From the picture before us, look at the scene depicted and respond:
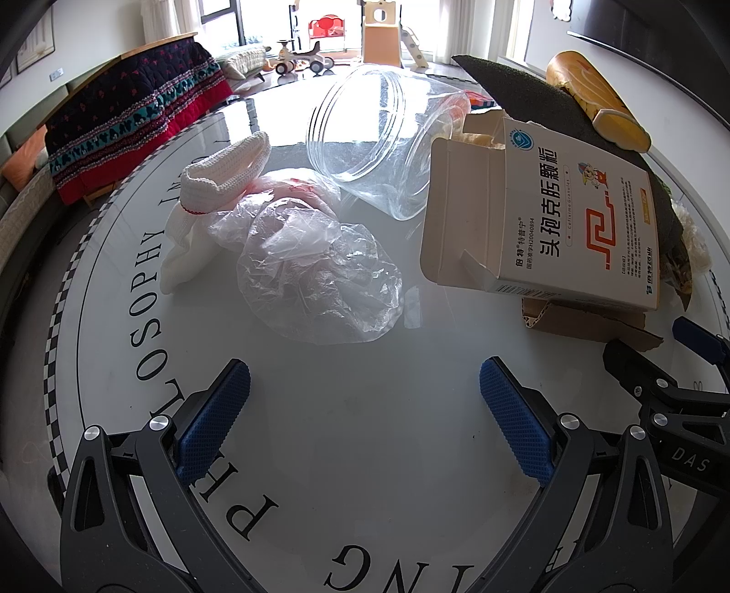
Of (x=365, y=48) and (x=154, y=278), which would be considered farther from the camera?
(x=365, y=48)

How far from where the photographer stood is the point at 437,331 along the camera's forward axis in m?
0.126

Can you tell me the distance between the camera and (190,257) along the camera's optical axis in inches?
5.10

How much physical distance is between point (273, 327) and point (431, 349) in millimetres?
72

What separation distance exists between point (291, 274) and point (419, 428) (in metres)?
0.082

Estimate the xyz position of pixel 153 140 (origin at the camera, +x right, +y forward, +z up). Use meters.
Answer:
(-0.906, 0.814, 0.643)

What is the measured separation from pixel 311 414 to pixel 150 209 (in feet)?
0.727

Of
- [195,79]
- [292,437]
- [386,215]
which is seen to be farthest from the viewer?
[195,79]

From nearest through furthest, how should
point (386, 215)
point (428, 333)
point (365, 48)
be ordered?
point (428, 333) < point (386, 215) < point (365, 48)

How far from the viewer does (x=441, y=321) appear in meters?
0.128

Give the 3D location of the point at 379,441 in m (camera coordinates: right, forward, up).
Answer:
(0.005, 0.098, -0.058)

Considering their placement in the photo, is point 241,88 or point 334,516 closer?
point 334,516

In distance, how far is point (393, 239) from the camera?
158mm

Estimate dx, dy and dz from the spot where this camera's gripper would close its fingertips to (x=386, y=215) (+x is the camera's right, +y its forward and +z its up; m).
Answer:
(0.012, 0.040, 0.082)

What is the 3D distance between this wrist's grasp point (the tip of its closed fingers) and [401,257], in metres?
0.060

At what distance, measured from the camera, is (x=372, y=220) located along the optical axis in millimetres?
167

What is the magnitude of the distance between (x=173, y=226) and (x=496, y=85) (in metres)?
0.201

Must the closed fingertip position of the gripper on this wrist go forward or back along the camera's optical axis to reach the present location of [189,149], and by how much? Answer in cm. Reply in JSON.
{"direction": "forward", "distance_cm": 11.8}

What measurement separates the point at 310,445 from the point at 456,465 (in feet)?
0.189

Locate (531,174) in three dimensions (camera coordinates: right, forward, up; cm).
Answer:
(5.4, 7.5, 3.8)

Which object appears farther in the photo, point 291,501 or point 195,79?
point 195,79

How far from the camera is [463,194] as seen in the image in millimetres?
88

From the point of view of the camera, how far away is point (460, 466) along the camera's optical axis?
9.1cm

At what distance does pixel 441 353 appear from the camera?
119mm

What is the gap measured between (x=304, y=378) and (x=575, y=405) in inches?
5.06

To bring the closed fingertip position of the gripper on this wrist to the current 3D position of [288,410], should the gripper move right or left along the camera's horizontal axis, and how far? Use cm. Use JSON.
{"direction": "left", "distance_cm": 3.1}

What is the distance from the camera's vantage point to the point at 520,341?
0.398ft
